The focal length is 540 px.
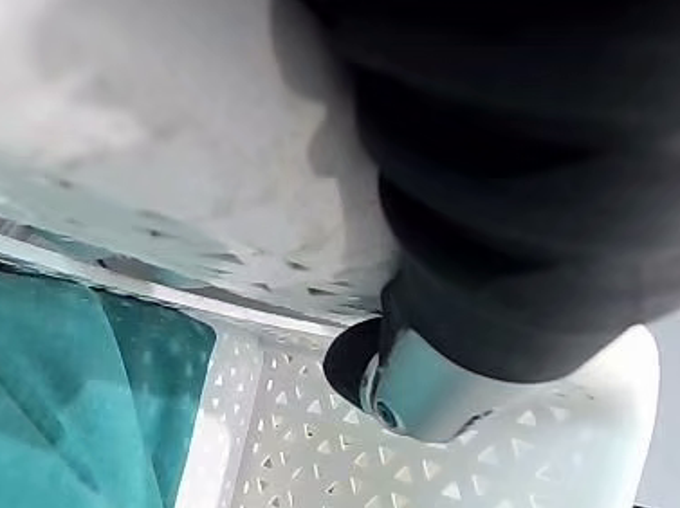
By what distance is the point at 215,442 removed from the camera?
0.758 ft

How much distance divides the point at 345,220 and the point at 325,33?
2.3cm

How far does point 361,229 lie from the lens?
73 mm

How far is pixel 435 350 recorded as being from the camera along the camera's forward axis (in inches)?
3.27

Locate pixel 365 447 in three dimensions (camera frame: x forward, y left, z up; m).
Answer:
(0.220, -0.010, -0.079)

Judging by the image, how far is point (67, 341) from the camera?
14.3 cm

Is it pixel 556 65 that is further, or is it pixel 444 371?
pixel 444 371

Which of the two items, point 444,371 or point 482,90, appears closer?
point 482,90

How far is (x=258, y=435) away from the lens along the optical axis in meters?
0.247

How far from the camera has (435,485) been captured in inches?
7.91

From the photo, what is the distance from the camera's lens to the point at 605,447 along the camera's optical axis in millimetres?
174

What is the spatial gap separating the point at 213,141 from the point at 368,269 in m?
0.034

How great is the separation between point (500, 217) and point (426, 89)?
0.047 feet

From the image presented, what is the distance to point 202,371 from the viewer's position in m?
0.198

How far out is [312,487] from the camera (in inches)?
9.01

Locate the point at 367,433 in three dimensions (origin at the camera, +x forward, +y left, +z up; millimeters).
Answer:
(220, -11, -73)

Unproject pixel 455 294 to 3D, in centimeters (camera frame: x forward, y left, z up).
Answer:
(6.7, -1.4, -0.5)

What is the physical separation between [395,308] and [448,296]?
18 millimetres

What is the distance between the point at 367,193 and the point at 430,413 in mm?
51

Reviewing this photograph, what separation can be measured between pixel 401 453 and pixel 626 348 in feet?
0.298

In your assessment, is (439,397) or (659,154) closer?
(659,154)
